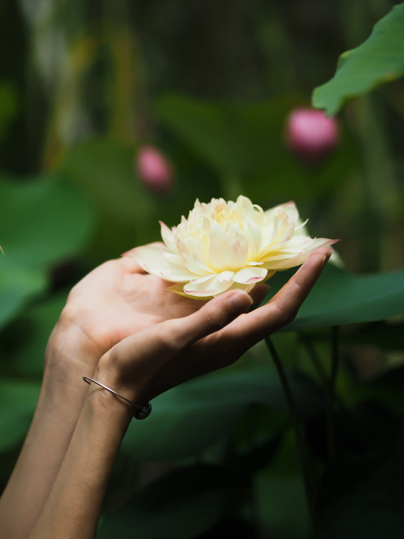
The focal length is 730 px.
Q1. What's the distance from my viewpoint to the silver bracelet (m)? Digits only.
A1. 0.495

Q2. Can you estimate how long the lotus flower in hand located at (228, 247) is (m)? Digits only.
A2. 0.137

